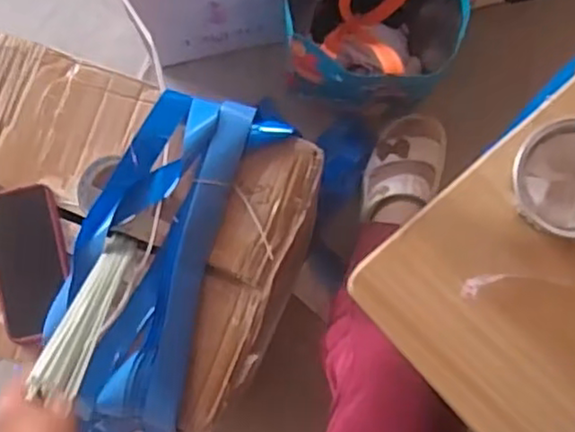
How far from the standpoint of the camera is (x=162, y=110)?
742 mm

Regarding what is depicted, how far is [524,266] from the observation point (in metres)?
0.500

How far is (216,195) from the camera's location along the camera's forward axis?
2.382ft

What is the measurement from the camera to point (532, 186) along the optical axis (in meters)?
0.482

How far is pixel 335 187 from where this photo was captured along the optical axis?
1058 millimetres

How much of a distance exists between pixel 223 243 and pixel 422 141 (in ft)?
1.443

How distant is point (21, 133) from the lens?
2.500ft

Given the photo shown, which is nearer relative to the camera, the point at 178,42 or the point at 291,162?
the point at 291,162

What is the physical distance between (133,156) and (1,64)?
20.8 cm

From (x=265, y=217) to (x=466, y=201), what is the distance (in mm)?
269

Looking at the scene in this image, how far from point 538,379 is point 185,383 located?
0.376 m

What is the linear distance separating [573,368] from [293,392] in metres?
0.554

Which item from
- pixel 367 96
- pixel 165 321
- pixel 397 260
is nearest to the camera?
pixel 397 260

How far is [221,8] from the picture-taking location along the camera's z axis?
3.197 ft

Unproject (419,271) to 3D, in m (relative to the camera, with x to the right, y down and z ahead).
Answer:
(0.099, 0.045, 0.506)

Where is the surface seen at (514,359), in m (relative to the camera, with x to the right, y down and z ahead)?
(0.168, 0.109, 0.489)

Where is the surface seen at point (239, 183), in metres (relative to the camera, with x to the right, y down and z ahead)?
(-0.054, -0.032, 0.733)

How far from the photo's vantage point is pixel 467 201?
1.668 feet

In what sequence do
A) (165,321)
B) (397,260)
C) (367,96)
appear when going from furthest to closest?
(367,96), (165,321), (397,260)

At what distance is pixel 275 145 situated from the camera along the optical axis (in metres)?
0.744

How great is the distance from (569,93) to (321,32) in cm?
55.9

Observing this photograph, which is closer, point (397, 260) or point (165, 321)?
point (397, 260)
